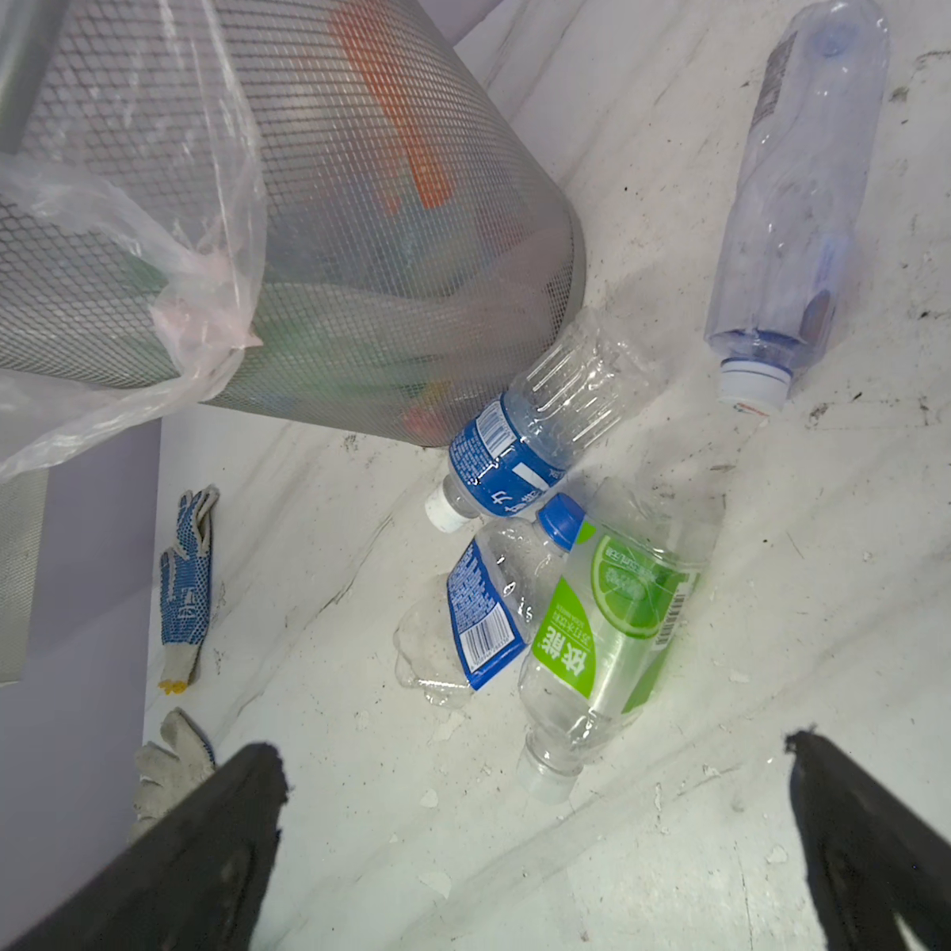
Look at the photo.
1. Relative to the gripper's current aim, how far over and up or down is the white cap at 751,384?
0.108 m to the right, then 0.004 m up
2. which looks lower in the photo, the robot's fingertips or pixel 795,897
pixel 795,897
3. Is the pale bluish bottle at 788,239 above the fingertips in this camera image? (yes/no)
yes
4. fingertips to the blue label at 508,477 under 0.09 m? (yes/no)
no
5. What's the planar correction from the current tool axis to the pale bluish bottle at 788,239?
0.123 m to the right, then 0.062 m up
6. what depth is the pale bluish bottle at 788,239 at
0.245 m
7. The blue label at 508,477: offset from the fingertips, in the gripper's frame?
0.008 m to the left, then 0.061 m down, then 0.211 m forward
